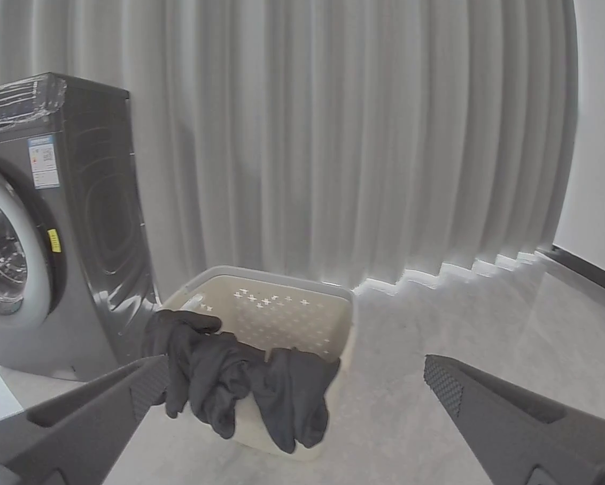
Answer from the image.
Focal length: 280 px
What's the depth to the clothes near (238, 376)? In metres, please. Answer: 0.431 meters
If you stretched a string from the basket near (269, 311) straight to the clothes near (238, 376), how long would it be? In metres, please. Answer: 0.282 meters
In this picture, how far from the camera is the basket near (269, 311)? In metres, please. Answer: 0.709 meters
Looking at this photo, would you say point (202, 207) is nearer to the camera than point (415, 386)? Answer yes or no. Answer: No
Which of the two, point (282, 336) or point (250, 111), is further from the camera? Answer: Point (250, 111)
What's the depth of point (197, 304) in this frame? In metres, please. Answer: 0.636 meters
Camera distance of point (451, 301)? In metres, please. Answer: 1.144 meters
